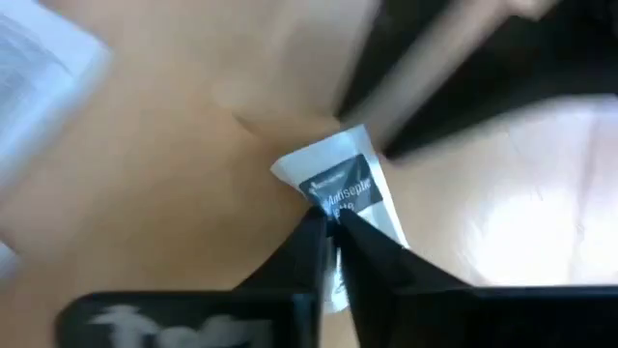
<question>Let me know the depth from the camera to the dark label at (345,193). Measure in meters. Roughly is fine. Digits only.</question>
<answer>0.11</answer>
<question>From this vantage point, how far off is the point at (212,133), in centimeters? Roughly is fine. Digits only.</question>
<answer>10</answer>
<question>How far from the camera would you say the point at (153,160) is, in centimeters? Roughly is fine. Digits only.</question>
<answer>9</answer>
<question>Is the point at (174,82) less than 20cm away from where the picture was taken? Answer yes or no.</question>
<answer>Yes.</answer>
